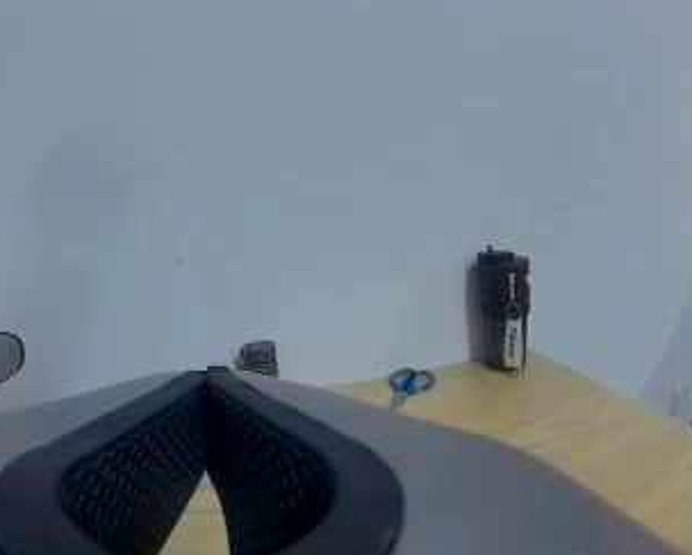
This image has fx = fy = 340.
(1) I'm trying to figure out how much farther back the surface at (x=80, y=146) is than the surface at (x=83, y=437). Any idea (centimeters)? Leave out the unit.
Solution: 39.8
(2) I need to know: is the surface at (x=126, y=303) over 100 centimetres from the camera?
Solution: No
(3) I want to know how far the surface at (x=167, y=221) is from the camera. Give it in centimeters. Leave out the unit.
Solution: 51.5
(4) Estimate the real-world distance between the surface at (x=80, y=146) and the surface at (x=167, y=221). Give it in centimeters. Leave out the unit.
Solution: 22.6
